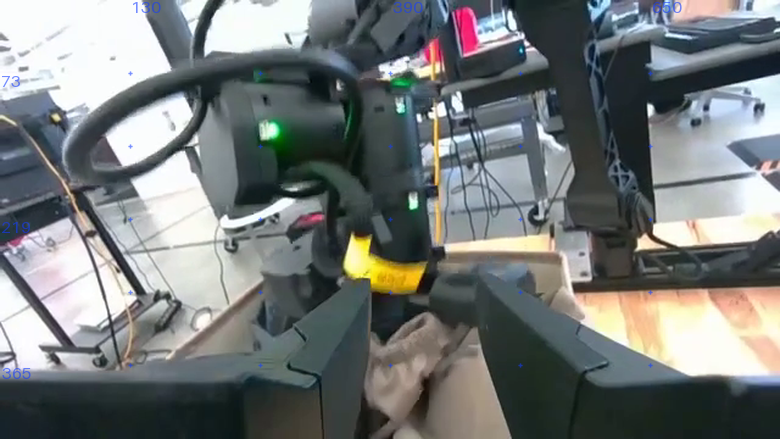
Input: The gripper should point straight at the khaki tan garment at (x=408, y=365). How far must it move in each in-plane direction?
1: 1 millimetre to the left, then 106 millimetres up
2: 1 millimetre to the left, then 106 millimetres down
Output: 2
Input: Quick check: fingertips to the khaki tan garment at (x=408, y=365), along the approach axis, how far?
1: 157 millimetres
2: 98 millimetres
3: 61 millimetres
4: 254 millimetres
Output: 2
